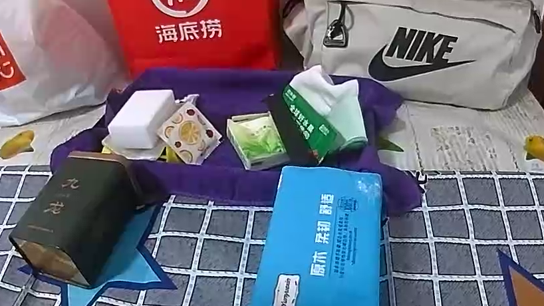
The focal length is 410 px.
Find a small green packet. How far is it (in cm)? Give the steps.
Pixel: (256, 140)
Edge pixels: (234, 149), (278, 132)
Apparent span = √((278 - 234)² + (149 - 132)²) = 47 px
Real span ≈ 5.2 cm
Depth = focal length × real span / apparent span = 410 × 5.2 / 47 = 45.4 cm
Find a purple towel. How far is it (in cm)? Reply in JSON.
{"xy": [252, 179], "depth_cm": 38.8}
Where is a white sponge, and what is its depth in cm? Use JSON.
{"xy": [140, 112], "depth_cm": 43.1}
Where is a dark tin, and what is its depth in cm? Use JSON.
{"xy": [72, 215], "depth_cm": 33.6}
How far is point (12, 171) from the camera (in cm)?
46.2
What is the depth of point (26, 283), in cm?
35.9
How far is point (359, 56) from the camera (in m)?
0.49
